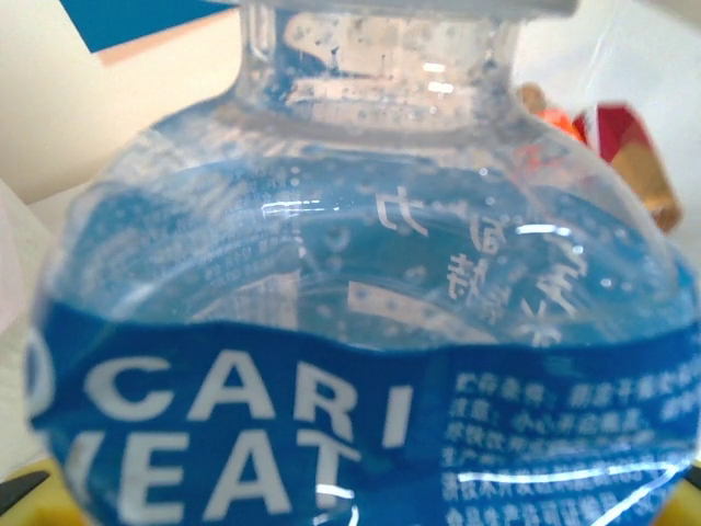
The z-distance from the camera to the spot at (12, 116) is 16.5 inches.
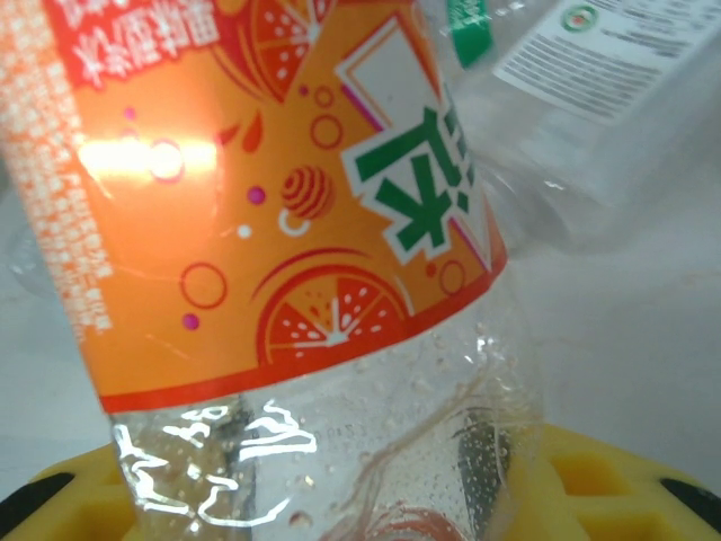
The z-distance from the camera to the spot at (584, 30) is 6.7 inches.
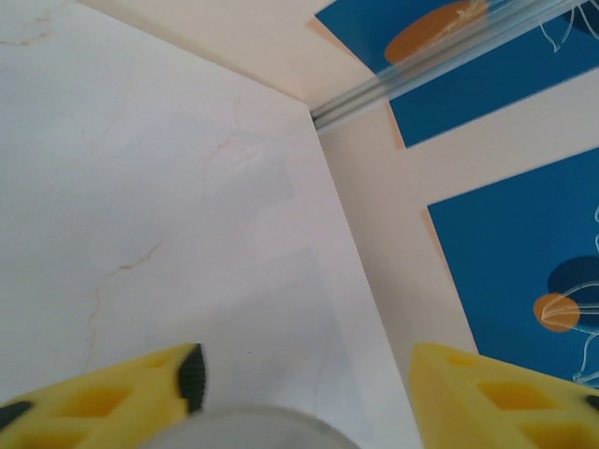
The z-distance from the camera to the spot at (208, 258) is 13.3 inches.
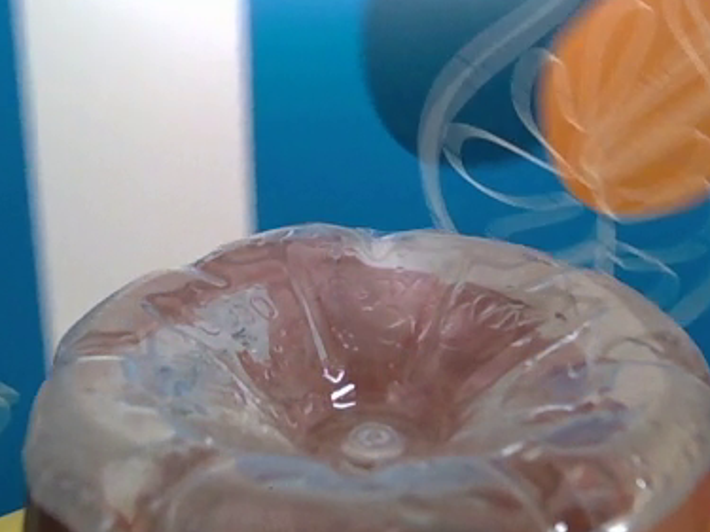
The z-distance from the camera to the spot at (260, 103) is 17.4 inches.
